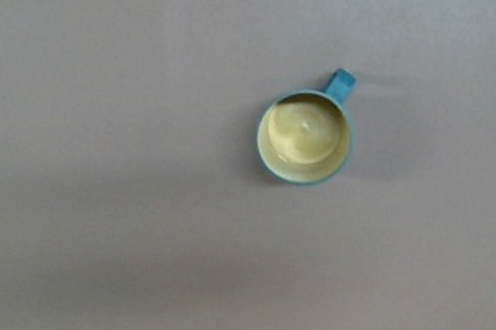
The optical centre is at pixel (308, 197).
Taking the camera as the origin, where is the handle? Express it as x, y, z in centimetres along x right, y down, z forward.
Answer:
(3.1, -10.7, 57.7)
camera frame is x right, y down, z forward. where is the cup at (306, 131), in centimetres?
Answer:
(-0.2, -6.4, 60.6)
